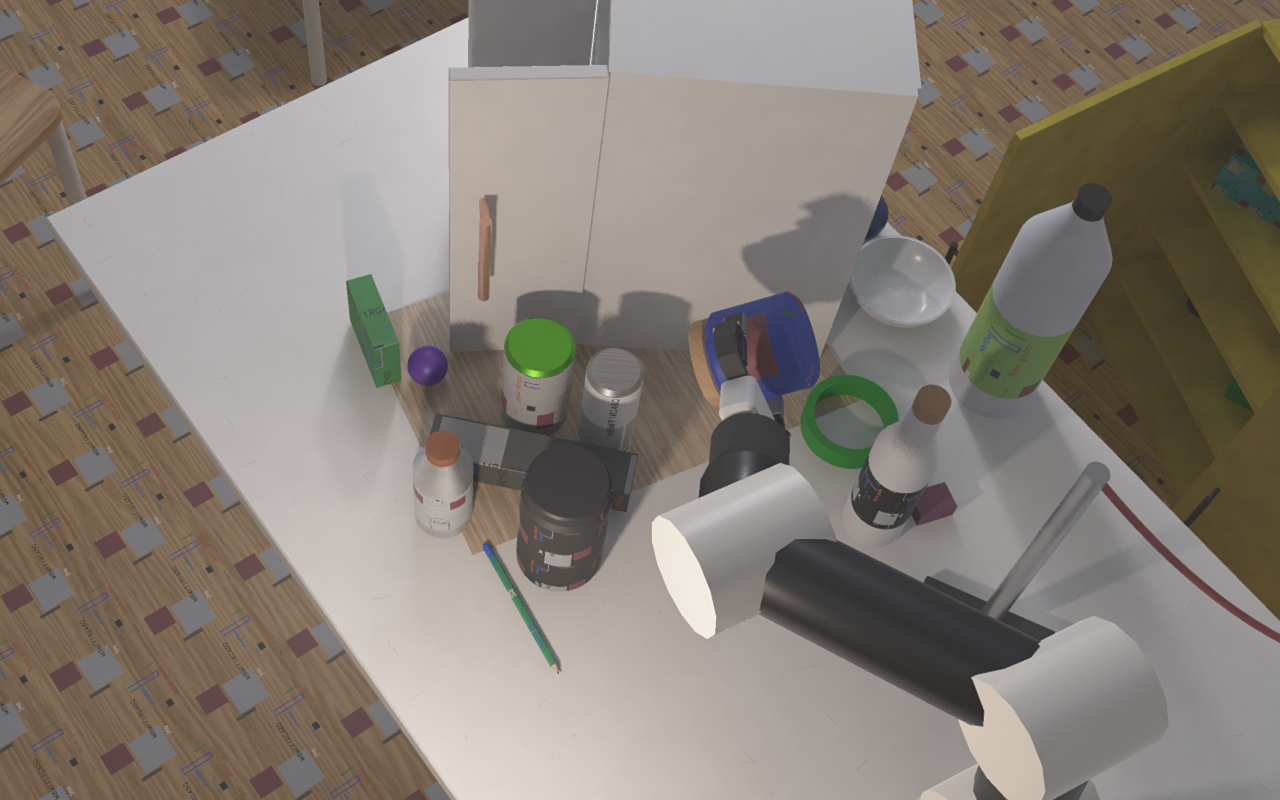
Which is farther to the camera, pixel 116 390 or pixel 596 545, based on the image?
pixel 116 390

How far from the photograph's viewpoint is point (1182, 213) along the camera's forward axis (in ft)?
8.47

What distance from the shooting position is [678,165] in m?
1.35

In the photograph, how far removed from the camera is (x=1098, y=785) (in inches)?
55.93

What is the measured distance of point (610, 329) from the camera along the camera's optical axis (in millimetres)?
1576

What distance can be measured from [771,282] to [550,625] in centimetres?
38.5

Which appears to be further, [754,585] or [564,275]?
[564,275]

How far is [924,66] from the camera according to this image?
3.10 meters

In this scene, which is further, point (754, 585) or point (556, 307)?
point (556, 307)

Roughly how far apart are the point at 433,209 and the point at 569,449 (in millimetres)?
421

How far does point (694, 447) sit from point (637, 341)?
5.01 inches

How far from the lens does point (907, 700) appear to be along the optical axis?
144.3cm

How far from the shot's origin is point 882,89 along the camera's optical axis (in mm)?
1274

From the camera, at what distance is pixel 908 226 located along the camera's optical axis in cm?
289.7

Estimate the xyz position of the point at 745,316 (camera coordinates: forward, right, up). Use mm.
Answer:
(1335, 89, 71)

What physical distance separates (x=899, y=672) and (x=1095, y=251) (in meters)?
0.48

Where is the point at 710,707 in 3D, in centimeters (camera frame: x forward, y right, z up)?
(142.1, 6.4, -27.8)

